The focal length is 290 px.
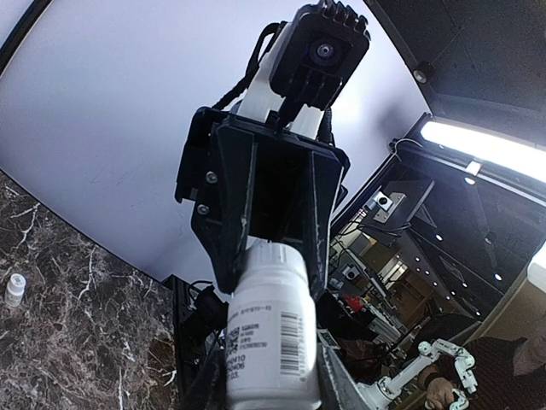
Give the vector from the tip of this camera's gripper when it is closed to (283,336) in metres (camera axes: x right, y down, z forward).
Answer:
(0.003, -0.015, -0.010)

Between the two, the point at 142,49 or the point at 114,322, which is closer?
the point at 114,322

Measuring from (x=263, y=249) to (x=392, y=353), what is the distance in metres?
4.172

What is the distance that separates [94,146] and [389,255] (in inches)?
231.43

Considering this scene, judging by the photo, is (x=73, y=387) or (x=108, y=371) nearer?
(x=73, y=387)

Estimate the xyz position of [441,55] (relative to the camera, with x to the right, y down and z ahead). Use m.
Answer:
(1.918, -1.648, 2.501)

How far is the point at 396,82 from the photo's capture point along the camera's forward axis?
2.513 feet

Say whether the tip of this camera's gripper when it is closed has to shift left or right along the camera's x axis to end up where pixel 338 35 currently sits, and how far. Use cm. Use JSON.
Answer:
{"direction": "right", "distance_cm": 3.0}

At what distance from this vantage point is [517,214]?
285.6 centimetres

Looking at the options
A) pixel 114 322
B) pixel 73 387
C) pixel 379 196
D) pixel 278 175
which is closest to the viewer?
pixel 278 175

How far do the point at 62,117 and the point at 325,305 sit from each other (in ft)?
11.851

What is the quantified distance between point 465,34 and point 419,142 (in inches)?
98.64

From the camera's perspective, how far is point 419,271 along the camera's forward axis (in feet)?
17.850

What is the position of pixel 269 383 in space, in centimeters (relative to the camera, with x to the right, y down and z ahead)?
(0.1, 4.8, 7.0)

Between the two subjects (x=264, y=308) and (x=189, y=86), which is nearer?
(x=264, y=308)

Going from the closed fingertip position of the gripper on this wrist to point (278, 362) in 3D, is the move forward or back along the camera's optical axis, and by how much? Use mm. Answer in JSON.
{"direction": "back", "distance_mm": 17}

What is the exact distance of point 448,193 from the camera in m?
4.170

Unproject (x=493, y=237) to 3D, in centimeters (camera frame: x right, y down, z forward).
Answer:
(350.8, 46.8, 354.8)

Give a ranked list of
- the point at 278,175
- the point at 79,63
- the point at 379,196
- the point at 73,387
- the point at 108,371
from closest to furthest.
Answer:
the point at 278,175
the point at 73,387
the point at 108,371
the point at 79,63
the point at 379,196

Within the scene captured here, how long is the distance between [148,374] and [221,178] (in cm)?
46.9

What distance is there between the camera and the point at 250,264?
0.109 meters

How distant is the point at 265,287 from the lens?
0.317ft

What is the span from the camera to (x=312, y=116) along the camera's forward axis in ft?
0.540

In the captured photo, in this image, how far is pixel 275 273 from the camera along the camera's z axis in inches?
4.02

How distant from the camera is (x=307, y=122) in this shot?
0.166 m

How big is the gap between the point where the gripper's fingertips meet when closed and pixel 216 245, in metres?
0.072

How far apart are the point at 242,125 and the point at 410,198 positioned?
765 millimetres
